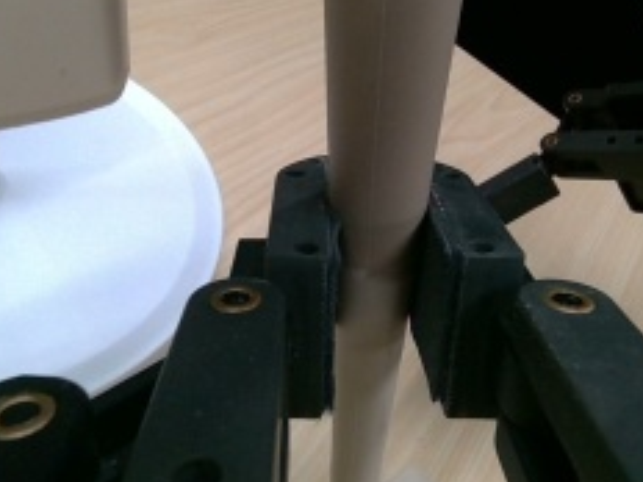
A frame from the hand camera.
### Which is at a greater distance from the camera, the spot at pixel (95, 1) or the slotted spatula located at (392, 87)?
the spot at pixel (95, 1)

### Which is at a greater distance from the camera, the spot at pixel (636, 90) or the spot at pixel (253, 234)?
the spot at pixel (253, 234)

### Which is at a greater distance from the camera, the spot at pixel (591, 217) or the spot at pixel (472, 314)?
the spot at pixel (591, 217)

### Estimate depth: the spot at pixel (286, 128).
36.2 cm

### what depth is the spot at pixel (156, 29) at
37.7 cm

### Find the distance between the spot at pixel (591, 217) and the slotted spatula located at (392, 87).
39.8 cm

